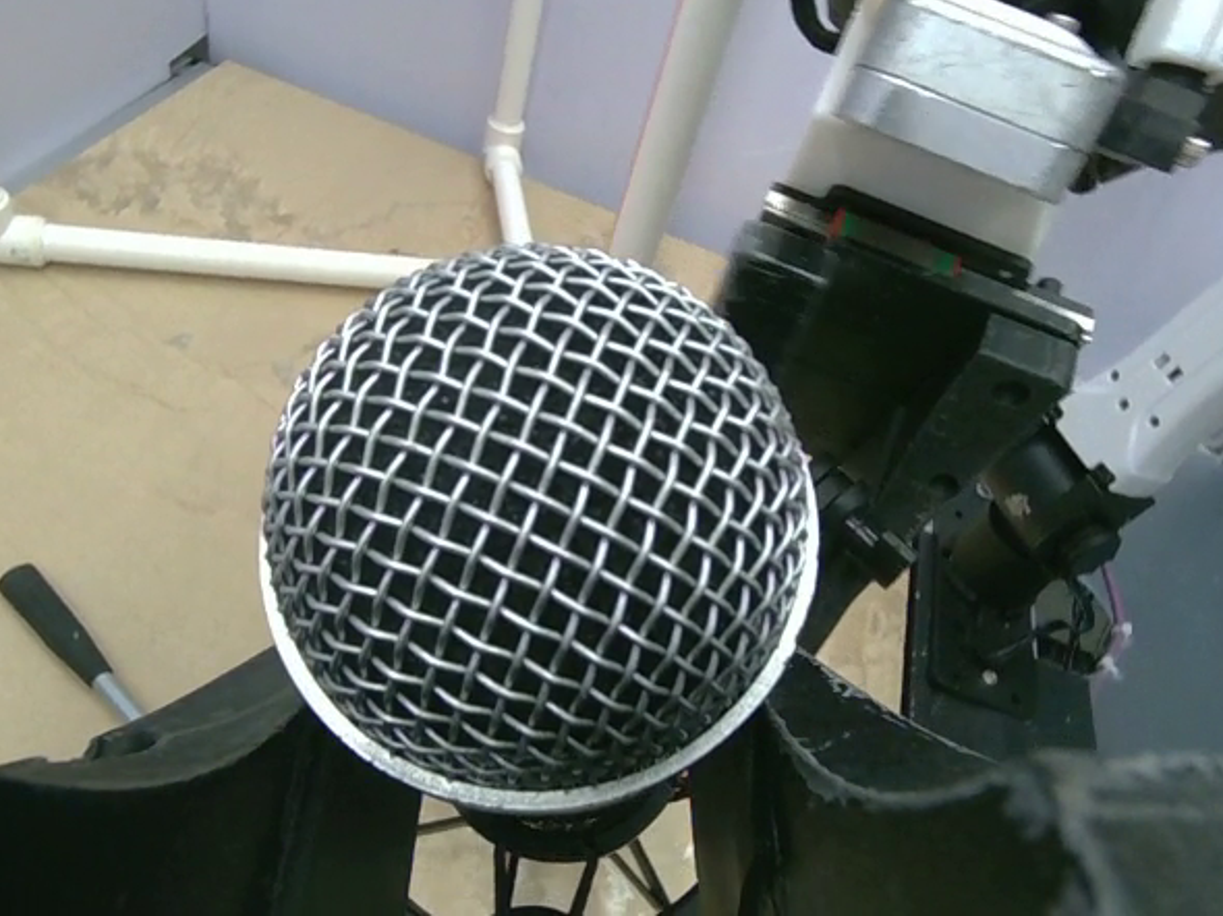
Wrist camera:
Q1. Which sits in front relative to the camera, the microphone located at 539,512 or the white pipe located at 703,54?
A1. the microphone

